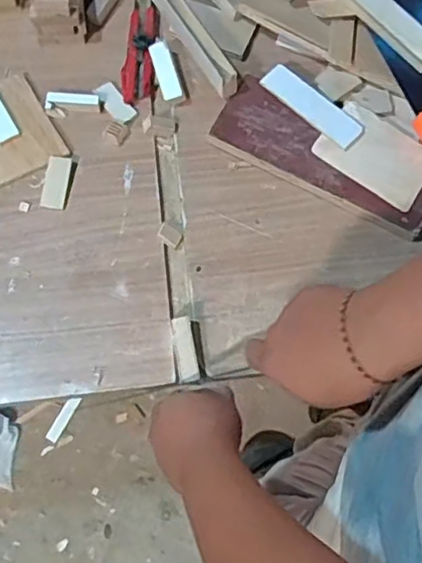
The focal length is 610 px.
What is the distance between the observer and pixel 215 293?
1.988 ft

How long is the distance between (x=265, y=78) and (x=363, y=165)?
0.481 feet

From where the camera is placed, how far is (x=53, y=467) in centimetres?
126.5

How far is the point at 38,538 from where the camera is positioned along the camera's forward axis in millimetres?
1236

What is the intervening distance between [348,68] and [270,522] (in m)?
0.476

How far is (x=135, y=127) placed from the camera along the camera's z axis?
2.148 ft

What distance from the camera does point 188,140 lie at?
65.5 centimetres

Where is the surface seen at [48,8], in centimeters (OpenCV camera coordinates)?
(-17.7, -29.7, 63.2)

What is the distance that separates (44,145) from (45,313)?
0.181 m

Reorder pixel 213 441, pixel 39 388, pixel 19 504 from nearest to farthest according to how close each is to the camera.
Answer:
1. pixel 213 441
2. pixel 39 388
3. pixel 19 504

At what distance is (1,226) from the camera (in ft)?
2.025

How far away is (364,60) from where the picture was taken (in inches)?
25.63

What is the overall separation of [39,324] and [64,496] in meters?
0.774

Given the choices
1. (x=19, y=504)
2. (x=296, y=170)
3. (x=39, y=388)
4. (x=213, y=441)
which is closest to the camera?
(x=213, y=441)

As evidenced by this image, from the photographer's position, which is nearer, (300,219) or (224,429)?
(224,429)

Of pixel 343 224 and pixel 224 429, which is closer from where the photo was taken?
pixel 224 429

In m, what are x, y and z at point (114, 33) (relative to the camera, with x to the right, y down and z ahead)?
(-0.113, -0.290, 0.684)

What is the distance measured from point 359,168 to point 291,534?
0.368 m

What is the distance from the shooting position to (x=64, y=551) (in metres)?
1.229

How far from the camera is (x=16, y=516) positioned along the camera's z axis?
1.243 meters

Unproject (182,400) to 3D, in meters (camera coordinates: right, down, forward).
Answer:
(-0.024, 0.098, 0.535)

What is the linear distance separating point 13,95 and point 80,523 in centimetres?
88.3

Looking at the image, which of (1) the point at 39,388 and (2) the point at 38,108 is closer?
(1) the point at 39,388
